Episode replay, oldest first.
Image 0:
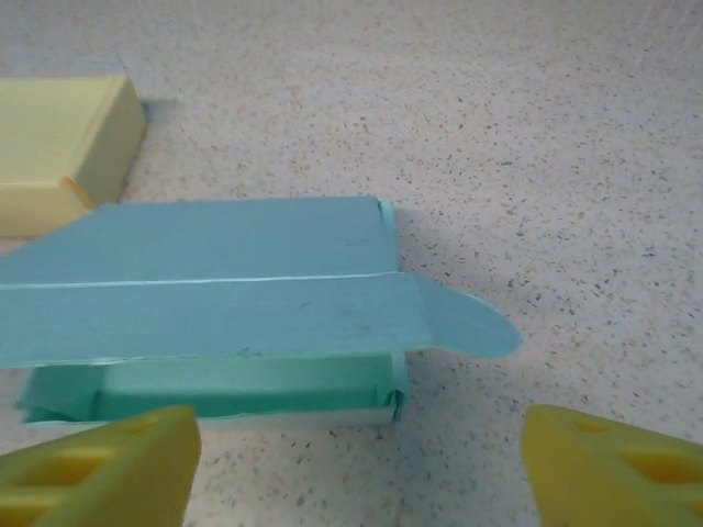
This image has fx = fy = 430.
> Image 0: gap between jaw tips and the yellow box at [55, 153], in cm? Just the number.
24.6
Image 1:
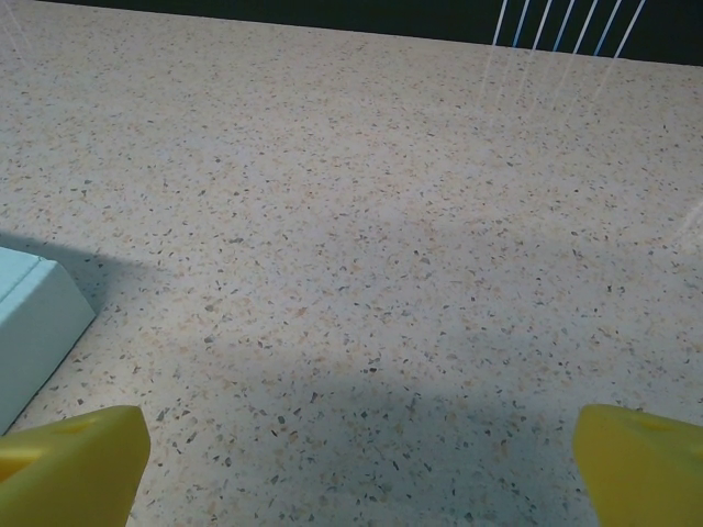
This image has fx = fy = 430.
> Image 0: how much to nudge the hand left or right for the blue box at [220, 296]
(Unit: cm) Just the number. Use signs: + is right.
-3.8
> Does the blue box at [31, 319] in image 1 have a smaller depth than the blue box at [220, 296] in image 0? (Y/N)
N.
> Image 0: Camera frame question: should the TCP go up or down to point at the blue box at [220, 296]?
up
